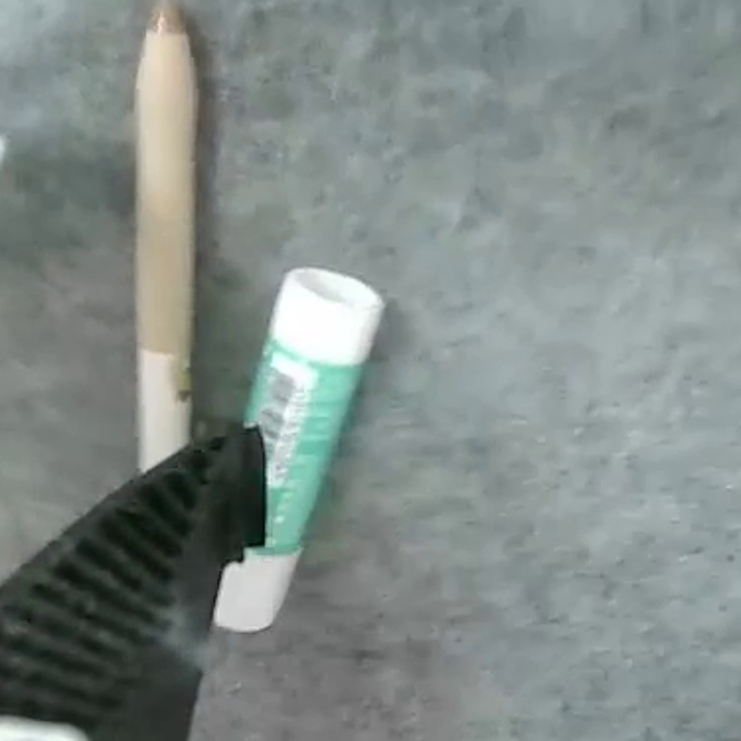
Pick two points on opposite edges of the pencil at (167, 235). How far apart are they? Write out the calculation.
Real span: about 1.2 cm
Edge pixels: (137, 235), (194, 235)
Apparent span = 194 - 137 = 57 px
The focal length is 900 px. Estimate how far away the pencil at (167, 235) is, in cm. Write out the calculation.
Distance = focal length * real span / apparent span = 900 * 1.2 / 57 = 18.9 cm
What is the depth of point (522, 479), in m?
0.196
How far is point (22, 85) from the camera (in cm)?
17.7
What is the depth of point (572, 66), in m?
0.163
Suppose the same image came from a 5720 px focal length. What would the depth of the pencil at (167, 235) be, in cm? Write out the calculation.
Distance = focal length * real span / apparent span = 5720 * 1.2 / 57 = 120.4 cm
